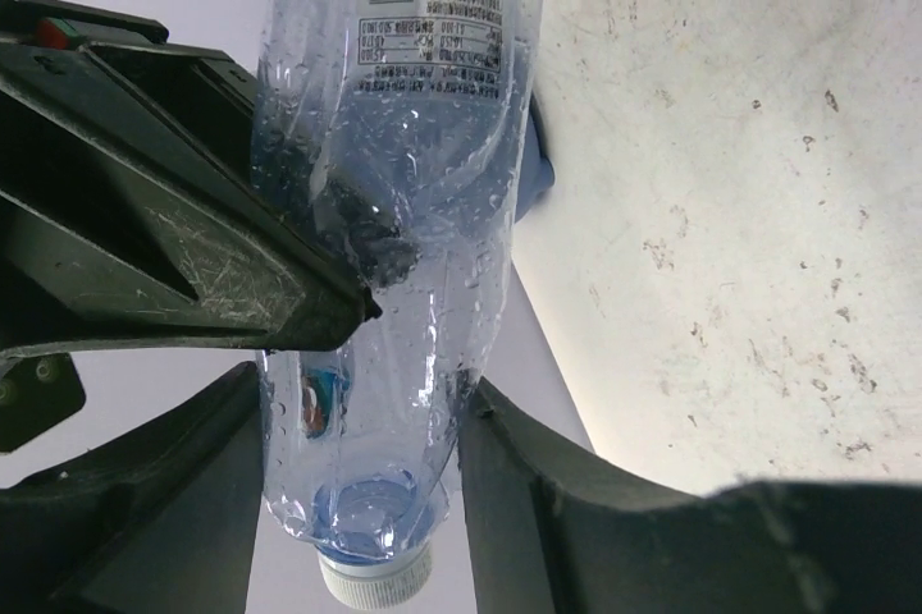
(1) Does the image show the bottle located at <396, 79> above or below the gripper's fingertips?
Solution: Above.
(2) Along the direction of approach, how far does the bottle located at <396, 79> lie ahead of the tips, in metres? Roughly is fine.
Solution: Roughly 0.02 m.
